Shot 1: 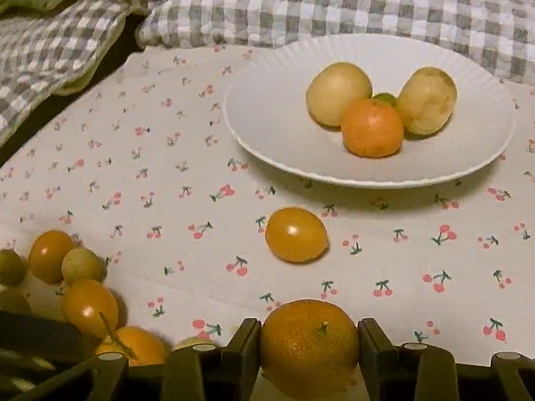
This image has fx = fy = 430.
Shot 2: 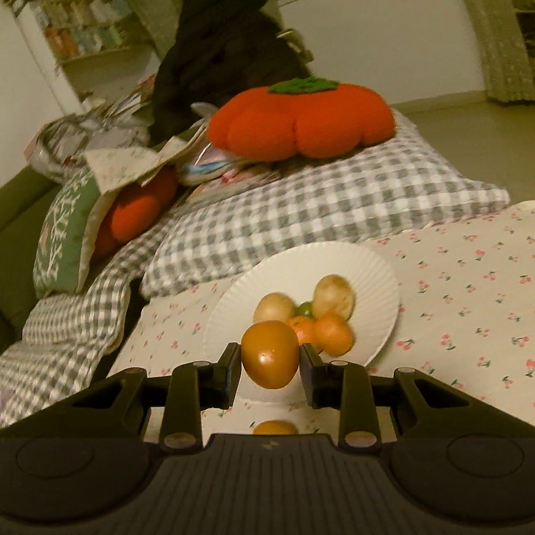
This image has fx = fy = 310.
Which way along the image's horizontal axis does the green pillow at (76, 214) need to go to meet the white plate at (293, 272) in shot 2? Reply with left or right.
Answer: Right.
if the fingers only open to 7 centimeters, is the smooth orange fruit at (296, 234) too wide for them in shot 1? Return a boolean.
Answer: False
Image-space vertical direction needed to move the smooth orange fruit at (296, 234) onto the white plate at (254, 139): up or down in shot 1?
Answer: Up.
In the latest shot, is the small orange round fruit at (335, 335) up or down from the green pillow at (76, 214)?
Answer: Down.
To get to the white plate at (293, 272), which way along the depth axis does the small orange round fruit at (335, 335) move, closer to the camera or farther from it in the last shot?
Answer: Farther.
